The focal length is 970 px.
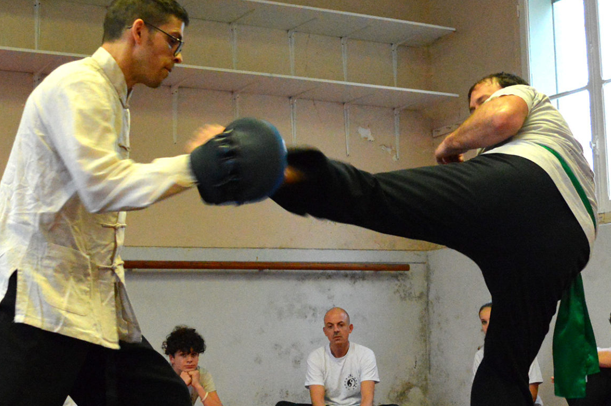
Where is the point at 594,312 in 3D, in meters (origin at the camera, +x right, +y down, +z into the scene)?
(1.91, 0.73, 6.36)

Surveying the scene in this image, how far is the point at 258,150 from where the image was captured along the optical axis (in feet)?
6.08

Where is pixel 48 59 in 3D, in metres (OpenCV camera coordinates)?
(-1.67, -0.93, 6.38)

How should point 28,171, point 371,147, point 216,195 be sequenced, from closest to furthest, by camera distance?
point 216,195 → point 28,171 → point 371,147

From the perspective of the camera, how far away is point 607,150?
6595 millimetres

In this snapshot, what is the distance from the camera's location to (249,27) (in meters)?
7.44

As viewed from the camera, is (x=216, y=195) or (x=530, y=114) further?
(x=530, y=114)

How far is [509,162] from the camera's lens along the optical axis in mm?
2347

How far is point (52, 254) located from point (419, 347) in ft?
19.0

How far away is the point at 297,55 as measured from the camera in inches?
300

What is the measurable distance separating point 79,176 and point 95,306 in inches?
13.6

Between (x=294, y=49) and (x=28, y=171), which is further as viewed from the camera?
(x=294, y=49)

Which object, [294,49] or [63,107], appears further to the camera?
[294,49]

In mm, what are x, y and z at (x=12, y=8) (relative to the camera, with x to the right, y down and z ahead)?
(-1971, -1310, 6627)

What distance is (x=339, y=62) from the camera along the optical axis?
307 inches

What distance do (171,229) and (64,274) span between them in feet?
15.5

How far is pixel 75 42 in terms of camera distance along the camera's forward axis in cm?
681

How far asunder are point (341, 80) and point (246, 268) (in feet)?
5.88

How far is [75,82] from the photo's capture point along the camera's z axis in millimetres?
2168

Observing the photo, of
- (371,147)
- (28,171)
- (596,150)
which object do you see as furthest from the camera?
(371,147)

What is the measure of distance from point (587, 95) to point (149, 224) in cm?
321

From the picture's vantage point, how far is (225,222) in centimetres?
712

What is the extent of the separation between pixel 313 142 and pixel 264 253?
97 cm
